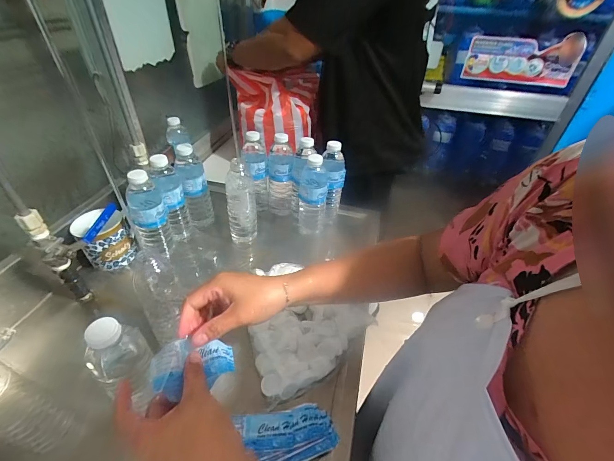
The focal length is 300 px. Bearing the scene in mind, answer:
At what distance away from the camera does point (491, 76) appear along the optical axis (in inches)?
49.75

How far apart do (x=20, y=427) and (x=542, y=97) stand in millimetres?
1876

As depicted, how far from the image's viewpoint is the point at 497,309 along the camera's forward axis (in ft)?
0.779

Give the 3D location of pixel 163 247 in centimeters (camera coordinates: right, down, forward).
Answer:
(-31.2, 3.7, 65.7)

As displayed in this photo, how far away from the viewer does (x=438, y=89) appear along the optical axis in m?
1.326

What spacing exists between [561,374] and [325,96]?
0.988m

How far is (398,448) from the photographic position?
0.298 meters

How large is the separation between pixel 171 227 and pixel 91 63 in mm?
400

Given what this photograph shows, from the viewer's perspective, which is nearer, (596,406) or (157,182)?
(596,406)

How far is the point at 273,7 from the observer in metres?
1.412

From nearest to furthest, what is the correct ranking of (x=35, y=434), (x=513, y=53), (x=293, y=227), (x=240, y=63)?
(x=35, y=434) → (x=293, y=227) → (x=240, y=63) → (x=513, y=53)

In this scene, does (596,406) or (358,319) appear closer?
(596,406)

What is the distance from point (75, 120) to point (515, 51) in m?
1.511

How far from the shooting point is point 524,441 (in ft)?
0.591

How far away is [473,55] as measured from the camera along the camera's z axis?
1267 mm

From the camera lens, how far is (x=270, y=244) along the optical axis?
2.401 ft

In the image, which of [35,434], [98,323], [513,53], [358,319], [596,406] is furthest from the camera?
[513,53]

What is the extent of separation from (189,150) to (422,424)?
23.56 inches

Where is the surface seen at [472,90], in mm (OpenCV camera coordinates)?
(721, -610, 1317)

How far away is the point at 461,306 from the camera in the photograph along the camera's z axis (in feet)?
0.965

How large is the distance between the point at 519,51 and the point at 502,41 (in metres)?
0.075

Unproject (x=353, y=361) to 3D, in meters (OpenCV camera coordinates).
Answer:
(0.079, 0.225, 0.517)

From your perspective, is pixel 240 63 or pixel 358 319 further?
pixel 240 63
